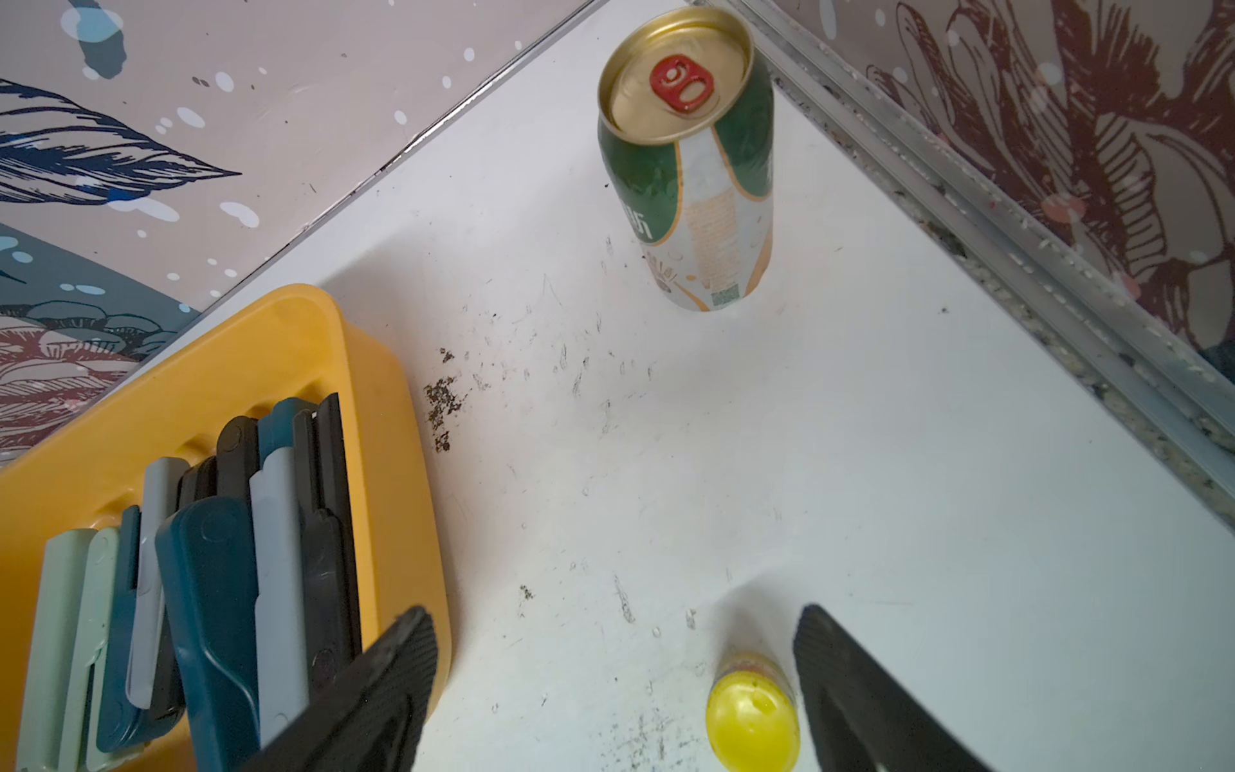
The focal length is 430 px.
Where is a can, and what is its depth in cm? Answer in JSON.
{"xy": [684, 132], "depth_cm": 13.9}
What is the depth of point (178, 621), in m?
0.209
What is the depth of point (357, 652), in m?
0.194
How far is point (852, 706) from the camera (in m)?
0.073
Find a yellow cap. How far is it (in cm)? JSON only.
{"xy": [752, 714], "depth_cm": 15.8}
